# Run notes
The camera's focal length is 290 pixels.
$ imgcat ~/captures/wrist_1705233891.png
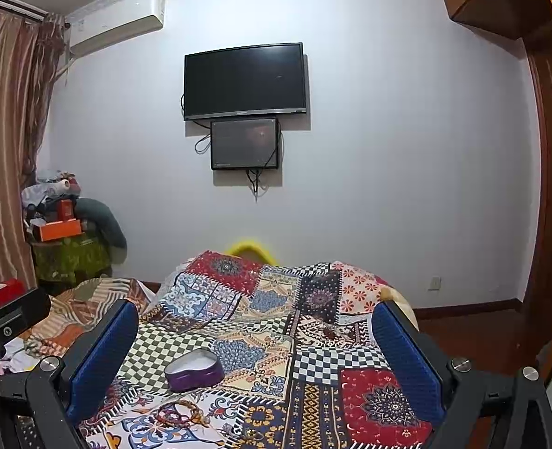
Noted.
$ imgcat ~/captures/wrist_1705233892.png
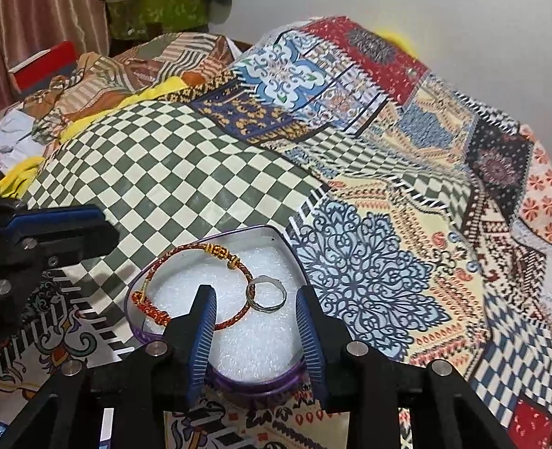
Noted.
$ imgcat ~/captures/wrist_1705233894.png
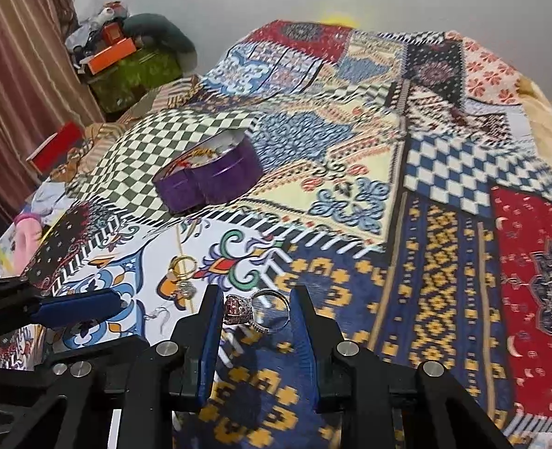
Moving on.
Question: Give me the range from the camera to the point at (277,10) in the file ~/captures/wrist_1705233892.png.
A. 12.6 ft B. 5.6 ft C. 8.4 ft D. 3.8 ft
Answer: D

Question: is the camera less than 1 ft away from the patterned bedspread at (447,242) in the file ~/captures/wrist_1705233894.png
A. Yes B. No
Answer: A

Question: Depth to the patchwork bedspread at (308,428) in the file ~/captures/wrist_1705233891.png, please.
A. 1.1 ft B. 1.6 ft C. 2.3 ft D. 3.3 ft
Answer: A

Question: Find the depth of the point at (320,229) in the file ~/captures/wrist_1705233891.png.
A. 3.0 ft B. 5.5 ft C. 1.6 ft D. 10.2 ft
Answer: B

